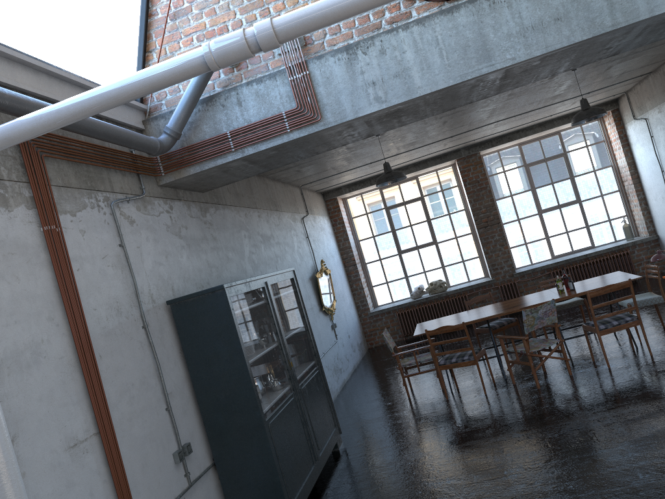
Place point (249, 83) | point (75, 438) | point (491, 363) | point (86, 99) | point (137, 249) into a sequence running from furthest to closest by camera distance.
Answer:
1. point (491, 363)
2. point (249, 83)
3. point (137, 249)
4. point (75, 438)
5. point (86, 99)

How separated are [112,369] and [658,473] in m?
4.13

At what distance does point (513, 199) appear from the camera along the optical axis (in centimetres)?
1378

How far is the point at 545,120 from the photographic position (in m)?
12.6

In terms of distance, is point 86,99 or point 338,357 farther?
point 338,357

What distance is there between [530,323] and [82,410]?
5.26 m

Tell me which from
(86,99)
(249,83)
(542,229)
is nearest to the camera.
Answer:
(86,99)

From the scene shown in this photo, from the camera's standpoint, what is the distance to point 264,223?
872 centimetres

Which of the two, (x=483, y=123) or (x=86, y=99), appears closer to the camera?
(x=86, y=99)

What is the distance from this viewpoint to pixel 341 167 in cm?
1086

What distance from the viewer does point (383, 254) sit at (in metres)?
14.4

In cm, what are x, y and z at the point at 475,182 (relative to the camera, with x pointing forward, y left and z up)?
(1320, -327, 153)

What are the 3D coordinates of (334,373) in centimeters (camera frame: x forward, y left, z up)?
(1011, -3, -218)

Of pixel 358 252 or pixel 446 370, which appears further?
pixel 358 252

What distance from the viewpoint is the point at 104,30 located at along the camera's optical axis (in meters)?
5.16

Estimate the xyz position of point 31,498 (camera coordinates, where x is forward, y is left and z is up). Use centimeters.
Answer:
(318, 166, -138)

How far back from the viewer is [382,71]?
5.23 metres

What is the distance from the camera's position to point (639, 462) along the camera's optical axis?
458 cm

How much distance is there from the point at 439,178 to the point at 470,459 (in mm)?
9405

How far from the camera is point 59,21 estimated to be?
4.58 metres

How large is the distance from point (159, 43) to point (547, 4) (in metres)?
3.67

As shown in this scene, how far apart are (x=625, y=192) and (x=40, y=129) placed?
13443 mm

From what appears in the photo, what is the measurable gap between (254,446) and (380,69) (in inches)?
139
